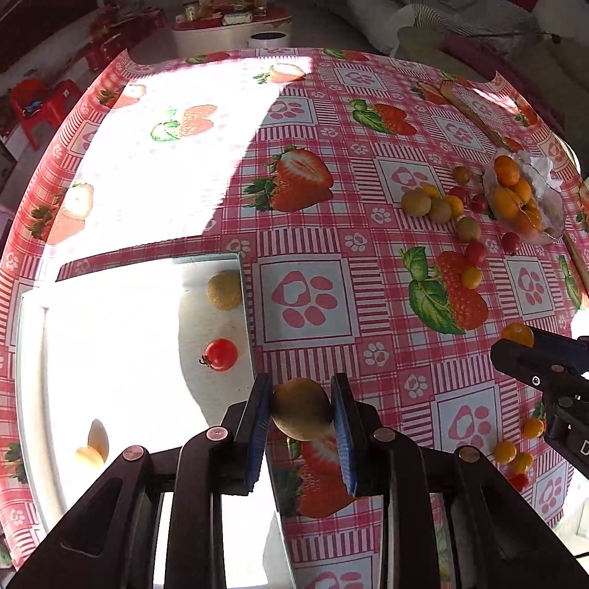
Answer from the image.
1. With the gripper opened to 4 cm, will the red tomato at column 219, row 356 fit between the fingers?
yep
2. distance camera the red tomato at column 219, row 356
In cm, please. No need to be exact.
About 17 cm.
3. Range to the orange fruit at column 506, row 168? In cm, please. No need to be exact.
About 22 cm.
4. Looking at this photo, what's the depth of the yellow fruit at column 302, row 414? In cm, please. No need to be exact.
I'd say 11 cm.
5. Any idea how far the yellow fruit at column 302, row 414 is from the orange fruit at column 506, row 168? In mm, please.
About 327 mm, straight-line.
